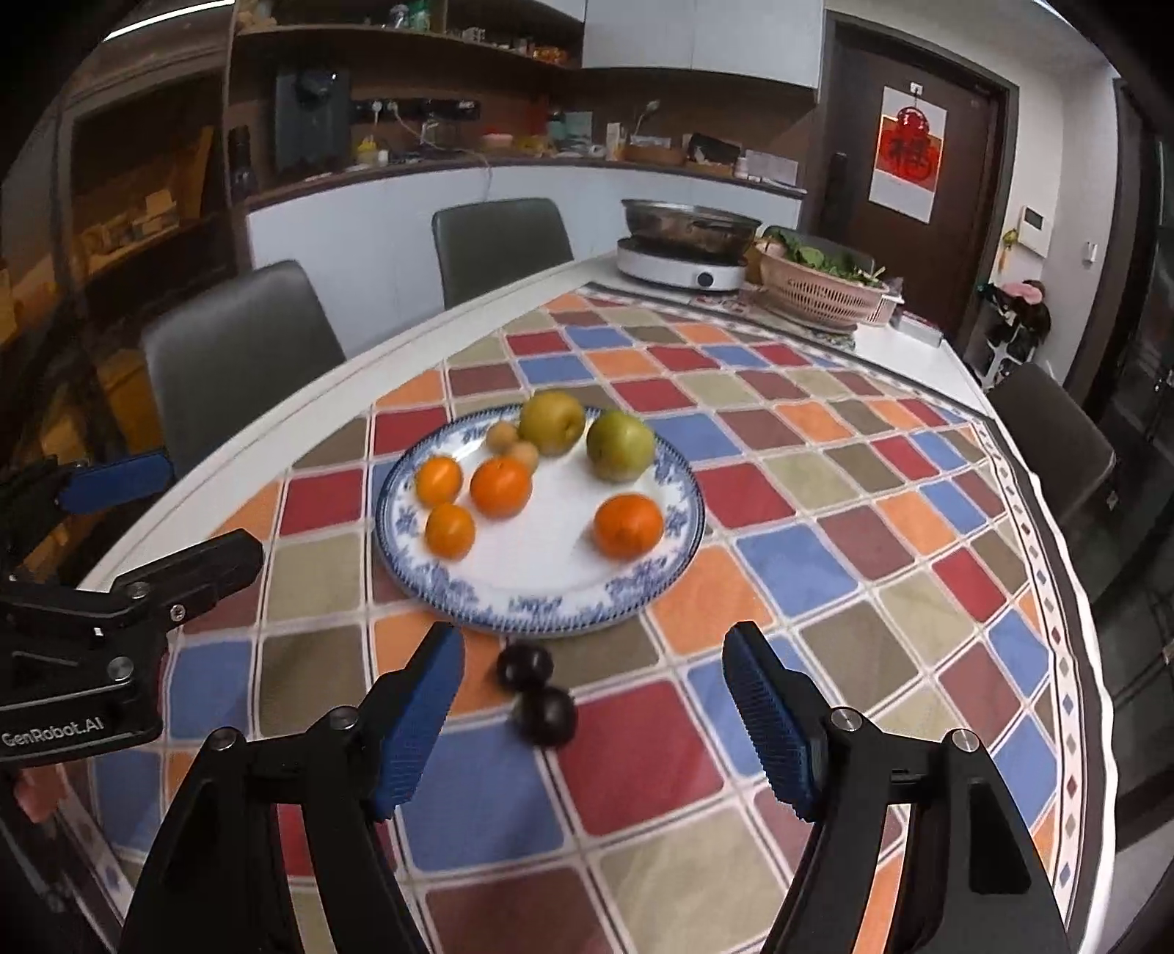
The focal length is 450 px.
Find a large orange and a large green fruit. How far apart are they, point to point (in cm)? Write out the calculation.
Large orange: pixel (499, 488), depth ≈ 27.8 cm
Large green fruit: pixel (621, 445), depth ≈ 30.1 cm
Gap across the image ≈ 8.3 cm
Depth gap = 30.1 - 27.8 = 2.3 cm
Distance = sqrt(gap across the image^2 + depth gap^2) = sqrt(8.3^2 + 2.3^2) = 8.6 cm
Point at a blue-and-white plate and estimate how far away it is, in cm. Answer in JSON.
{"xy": [532, 574], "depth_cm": 26.2}
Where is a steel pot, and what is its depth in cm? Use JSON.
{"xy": [662, 227], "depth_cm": 67.5}
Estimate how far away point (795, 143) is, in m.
1.379
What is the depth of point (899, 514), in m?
0.326
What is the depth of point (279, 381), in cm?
66.4
